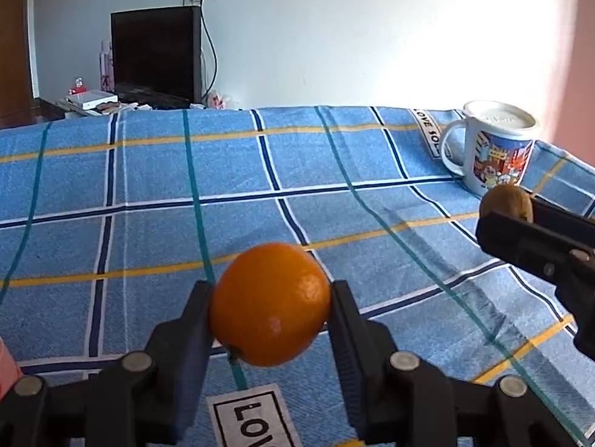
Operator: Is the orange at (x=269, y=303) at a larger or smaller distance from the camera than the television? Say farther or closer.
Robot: Closer
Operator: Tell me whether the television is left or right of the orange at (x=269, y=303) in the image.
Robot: Left
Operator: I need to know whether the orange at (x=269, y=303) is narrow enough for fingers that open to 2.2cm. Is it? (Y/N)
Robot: N
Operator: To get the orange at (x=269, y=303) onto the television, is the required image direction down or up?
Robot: Up
